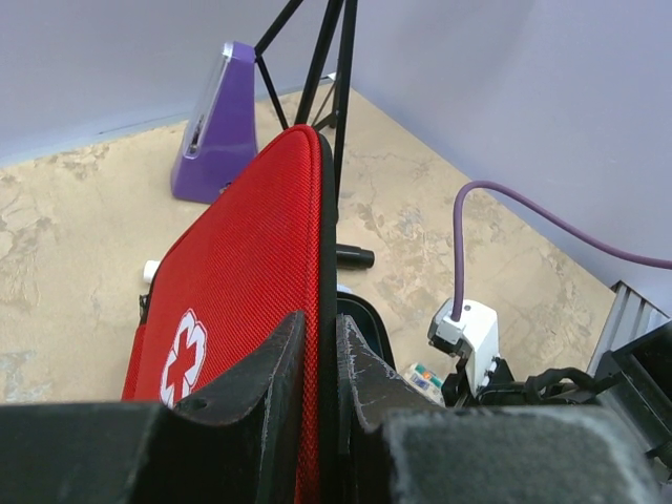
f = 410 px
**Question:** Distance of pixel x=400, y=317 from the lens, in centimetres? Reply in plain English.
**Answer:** From the lens, pixel x=400, y=317 is about 54.1 centimetres away.

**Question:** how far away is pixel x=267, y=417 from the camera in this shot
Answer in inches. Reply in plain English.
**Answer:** In camera coordinates, pixel x=267, y=417 has a depth of 2.7 inches.

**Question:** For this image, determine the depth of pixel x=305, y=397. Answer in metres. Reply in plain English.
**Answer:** Looking through the camera, pixel x=305, y=397 is about 0.123 metres away.

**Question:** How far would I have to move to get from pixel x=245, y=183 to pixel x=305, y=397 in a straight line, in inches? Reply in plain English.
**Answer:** A straight line from pixel x=245, y=183 to pixel x=305, y=397 would be 6.6 inches long.

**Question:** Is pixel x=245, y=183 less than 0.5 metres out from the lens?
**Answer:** yes

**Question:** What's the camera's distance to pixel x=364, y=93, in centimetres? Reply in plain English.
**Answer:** Pixel x=364, y=93 has a depth from the camera of 91.0 centimetres.

